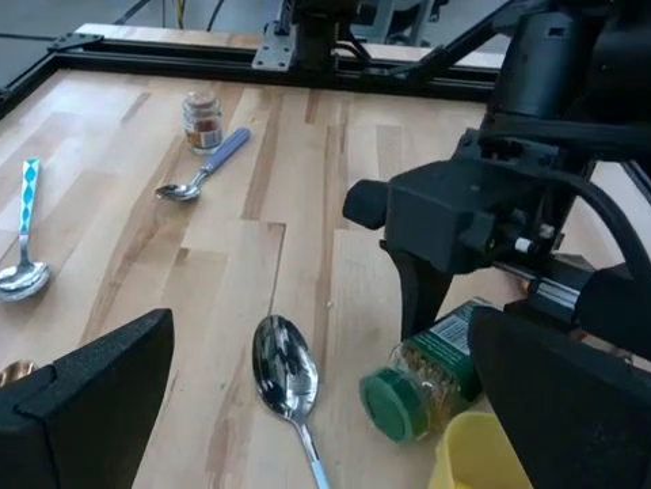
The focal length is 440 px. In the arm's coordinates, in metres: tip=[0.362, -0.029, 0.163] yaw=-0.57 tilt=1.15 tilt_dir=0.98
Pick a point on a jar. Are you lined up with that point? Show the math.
Jar: pixel (421, 381)
Spot straight below the gripper: below the image
Gap right in the image ≈ 0.074 m
Gap up in the image ≈ 0.061 m
Image right, in the arm's axes = (cos(yaw), sin(yaw)) = (cos(-0.57), sin(-0.57)) = (0.842, -0.540)
Image up, in the arm's axes = (-sin(yaw), cos(yaw)) = (0.540, 0.842)
Move = gap right * image right + gap up * image up = 0.074 * (0.842, -0.540) + 0.061 * (0.540, 0.842) = (0.095, 0.011) m
Goal = tip + move = (0.362, -0.029) + (0.095, 0.011) = (0.457, -0.018) m
Distance to move = sqrt(0.095^2 + 0.011^2) = 0.096 m
Lined up (within 0.02 m)? 0.096 >= 0.02, so no
